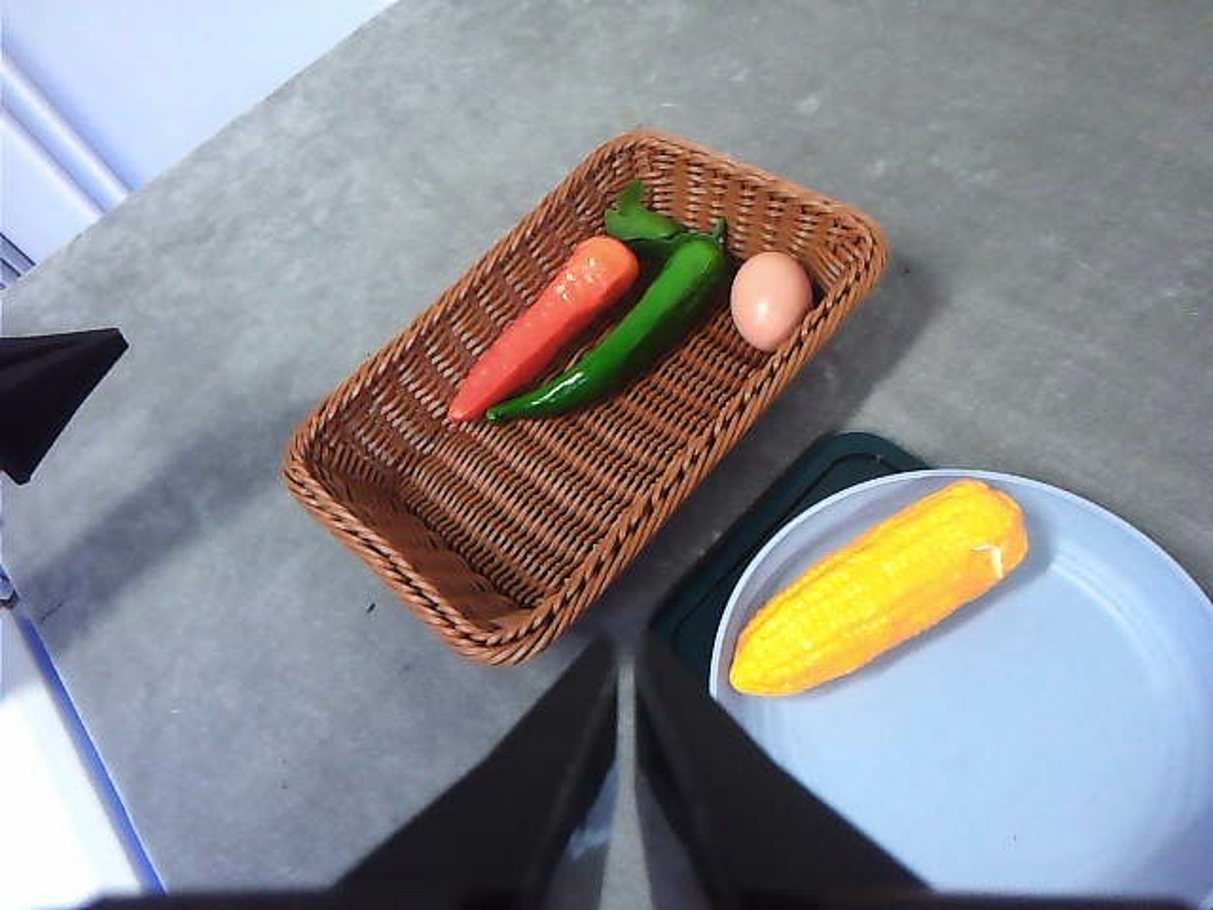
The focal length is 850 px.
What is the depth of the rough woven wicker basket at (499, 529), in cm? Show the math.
Actual span ≈ 28.4 cm
Opposite edges: (383, 578), (775, 177)
Span in the image = √((775 − 383)² + (578 − 177)²) = 561 px
Depth = focal length × actual span ÷ span in the image = 850 × 28.4 ÷ 561 = 43.0 cm
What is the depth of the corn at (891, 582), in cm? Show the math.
Actual span ≈ 13.7 cm
Opposite edges: (729, 680), (1019, 506)
Span in the image = √((1019 − 729)² + (680 − 506)²) = 338 px
Depth = focal length × actual span ÷ span in the image = 850 × 13.7 ÷ 338 = 34.5 cm
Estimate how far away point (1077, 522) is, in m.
0.359
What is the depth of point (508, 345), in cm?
47.0
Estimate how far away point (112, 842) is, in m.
0.416
